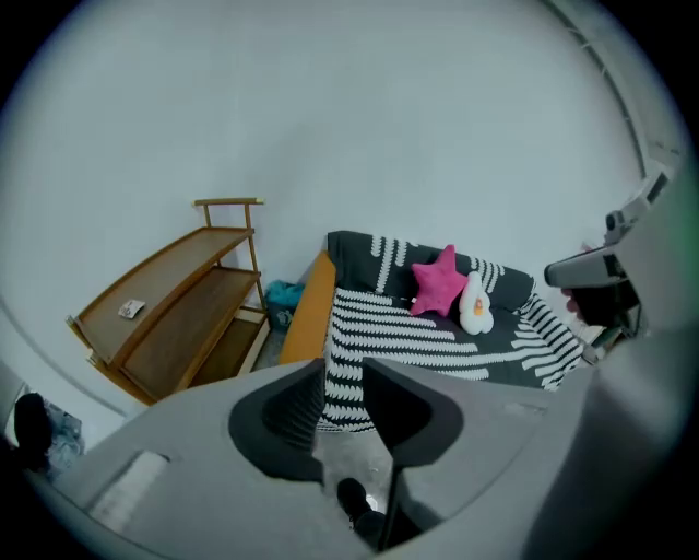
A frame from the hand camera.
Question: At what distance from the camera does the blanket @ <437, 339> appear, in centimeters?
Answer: 66.7 centimeters

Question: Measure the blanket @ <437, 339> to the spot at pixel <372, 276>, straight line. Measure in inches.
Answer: 17.0 inches

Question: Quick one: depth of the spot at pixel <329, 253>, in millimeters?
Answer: 790 millimeters

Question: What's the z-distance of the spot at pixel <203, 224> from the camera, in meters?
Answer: 0.630 meters

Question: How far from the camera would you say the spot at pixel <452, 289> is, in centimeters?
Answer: 71.7 centimeters

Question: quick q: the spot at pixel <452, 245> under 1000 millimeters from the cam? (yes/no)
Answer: Yes

